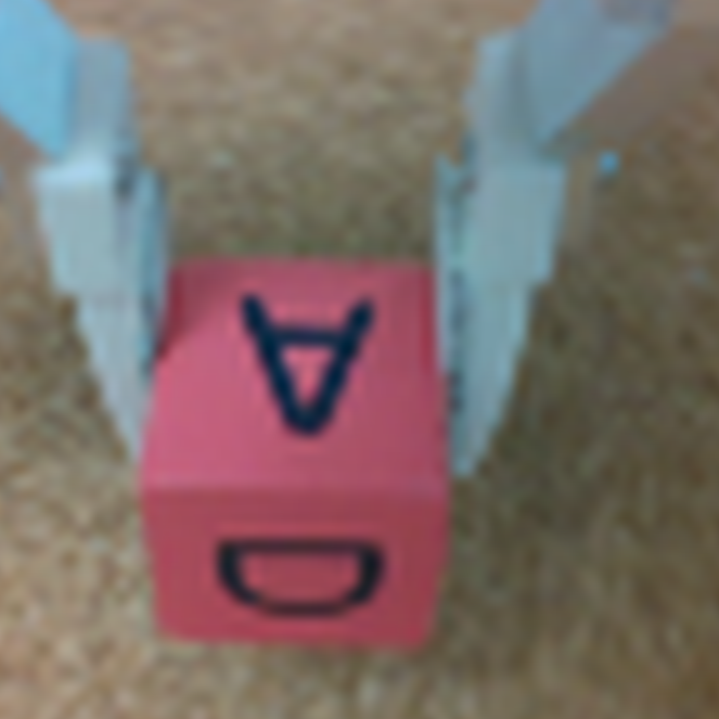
1. Do you have the small reddish-pink lettered cube in sight?
Yes
2. Along the viewing direction, how far away is the point at (134, 57)? Roughly is fine.
0.30 metres
3. If you stretched a string from the point at (712, 648) straight to the point at (648, 442), how long would it be? Roughly is fine.
0.04 metres
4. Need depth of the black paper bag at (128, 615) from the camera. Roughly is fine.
Not in view
